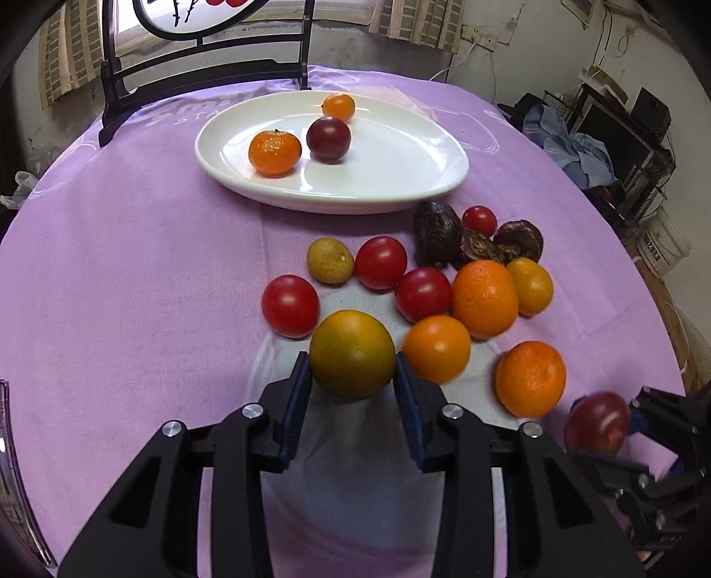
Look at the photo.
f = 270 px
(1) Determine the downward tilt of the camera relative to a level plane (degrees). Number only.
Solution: 56
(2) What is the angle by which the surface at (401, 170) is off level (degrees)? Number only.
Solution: 3
